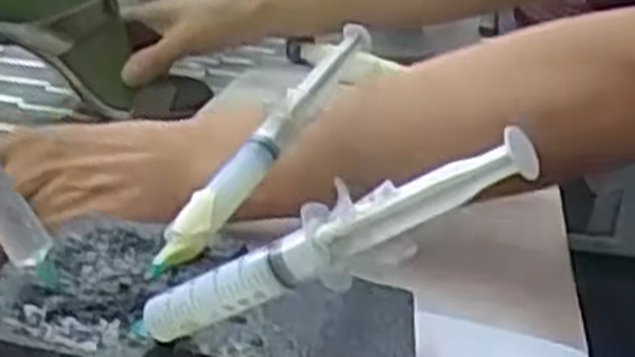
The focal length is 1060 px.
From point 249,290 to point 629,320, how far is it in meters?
0.525

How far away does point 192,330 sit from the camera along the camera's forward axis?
36.8 cm

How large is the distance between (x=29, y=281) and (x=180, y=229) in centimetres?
6.7

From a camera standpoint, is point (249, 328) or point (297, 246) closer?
point (297, 246)

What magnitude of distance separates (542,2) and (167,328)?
28.04 inches

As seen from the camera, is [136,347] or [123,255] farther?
[123,255]

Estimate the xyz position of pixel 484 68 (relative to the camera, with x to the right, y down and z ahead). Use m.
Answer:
(0.081, -0.054, 0.521)

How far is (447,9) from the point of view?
1044 mm

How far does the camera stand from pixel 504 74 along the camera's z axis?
1.703 ft

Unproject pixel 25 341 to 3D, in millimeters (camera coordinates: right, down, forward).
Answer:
(-101, 56, 362)

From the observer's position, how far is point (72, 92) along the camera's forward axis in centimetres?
92.1

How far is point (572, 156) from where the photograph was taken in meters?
0.532

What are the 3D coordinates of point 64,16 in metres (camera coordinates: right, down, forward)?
(-0.217, -0.139, 0.896)

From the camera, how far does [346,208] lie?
32.0cm

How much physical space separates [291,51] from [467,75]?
1.521ft

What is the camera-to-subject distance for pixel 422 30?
1024 mm

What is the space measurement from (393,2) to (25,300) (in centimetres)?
69.0

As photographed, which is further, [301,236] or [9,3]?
[9,3]

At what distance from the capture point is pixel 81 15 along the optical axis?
894mm

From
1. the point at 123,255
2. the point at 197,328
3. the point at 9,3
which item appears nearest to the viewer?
the point at 197,328

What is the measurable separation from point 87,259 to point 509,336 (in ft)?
0.621

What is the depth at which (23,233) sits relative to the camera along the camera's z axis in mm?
398

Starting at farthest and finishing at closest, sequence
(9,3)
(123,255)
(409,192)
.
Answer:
1. (9,3)
2. (123,255)
3. (409,192)
